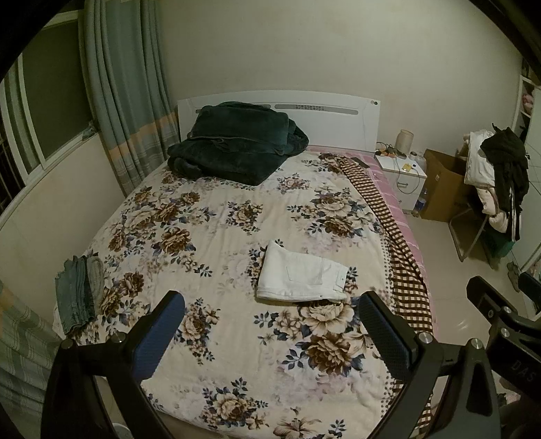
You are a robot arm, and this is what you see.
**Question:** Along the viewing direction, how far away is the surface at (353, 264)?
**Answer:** It's about 80.4 centimetres away.

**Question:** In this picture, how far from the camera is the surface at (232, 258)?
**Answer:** 85.8 centimetres.

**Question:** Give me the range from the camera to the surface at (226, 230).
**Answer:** Approximately 97.5 centimetres.

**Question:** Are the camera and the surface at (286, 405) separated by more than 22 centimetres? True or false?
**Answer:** True

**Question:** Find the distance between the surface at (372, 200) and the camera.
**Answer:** Its depth is about 111.1 centimetres.

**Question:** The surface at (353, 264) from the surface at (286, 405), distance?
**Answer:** Roughly 59.4 centimetres.

